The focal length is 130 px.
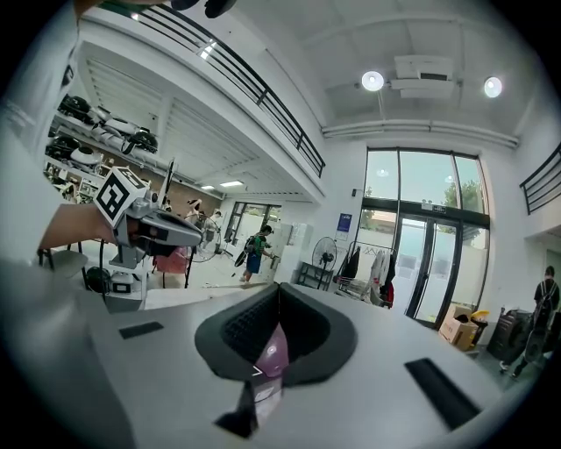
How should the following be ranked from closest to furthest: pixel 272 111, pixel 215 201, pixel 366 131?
pixel 272 111
pixel 366 131
pixel 215 201

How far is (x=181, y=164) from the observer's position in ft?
12.445

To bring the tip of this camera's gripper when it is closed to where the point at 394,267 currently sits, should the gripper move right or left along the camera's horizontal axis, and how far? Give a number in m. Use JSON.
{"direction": "right", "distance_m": 2.212}

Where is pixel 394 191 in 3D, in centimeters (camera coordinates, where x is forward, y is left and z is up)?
(279.2, -290.7, 76.1)

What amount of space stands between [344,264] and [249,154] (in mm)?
3238

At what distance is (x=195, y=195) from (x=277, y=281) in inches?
192.37

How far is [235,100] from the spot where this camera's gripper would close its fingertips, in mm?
2061

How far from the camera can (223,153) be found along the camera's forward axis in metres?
2.774

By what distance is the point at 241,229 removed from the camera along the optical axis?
5781 mm

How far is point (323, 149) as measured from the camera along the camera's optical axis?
13.249ft

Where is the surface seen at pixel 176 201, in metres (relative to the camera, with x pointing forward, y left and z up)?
(4.700, 4.375, 0.830)

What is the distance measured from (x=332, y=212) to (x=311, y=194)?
2.601 ft

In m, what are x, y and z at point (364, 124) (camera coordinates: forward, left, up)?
(2.970, -2.385, 2.769)

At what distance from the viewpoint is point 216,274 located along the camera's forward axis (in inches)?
126.33

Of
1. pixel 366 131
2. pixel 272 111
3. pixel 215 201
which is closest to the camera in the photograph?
pixel 272 111

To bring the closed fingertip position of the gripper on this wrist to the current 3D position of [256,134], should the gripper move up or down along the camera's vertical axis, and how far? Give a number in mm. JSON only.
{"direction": "up", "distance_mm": 1331}

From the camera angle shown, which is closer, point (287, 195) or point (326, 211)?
point (326, 211)

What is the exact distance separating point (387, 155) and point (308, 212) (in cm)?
299.4

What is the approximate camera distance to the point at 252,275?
3810 mm

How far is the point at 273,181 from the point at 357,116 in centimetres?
366.2

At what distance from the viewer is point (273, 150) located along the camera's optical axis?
2054 mm

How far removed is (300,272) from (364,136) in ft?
14.683

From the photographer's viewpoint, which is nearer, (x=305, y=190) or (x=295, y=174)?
(x=295, y=174)

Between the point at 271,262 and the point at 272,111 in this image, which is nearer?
the point at 272,111

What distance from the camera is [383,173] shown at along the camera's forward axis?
3052 millimetres

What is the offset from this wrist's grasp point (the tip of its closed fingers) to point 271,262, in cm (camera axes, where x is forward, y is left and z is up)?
(350.3, 27.3, -110.7)

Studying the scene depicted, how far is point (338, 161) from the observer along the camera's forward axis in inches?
145.46
